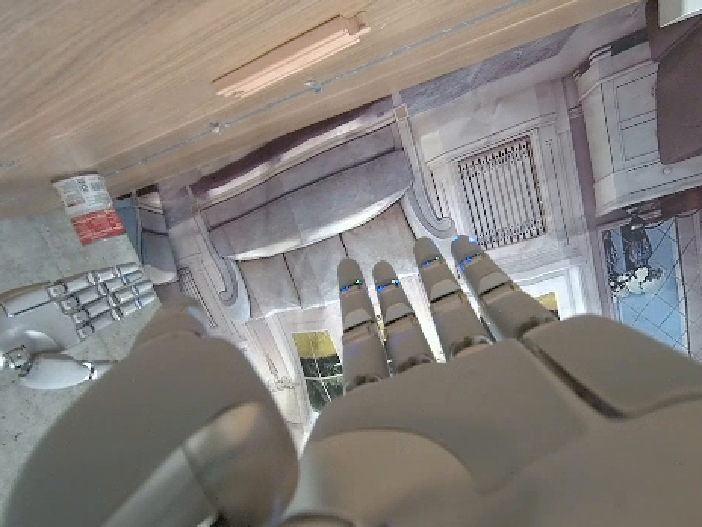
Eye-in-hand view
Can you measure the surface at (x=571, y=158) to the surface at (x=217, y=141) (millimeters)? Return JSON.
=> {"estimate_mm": 668}
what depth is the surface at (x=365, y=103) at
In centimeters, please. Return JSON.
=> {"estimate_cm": 70.9}
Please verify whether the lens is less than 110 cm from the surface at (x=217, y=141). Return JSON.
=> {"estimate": true}
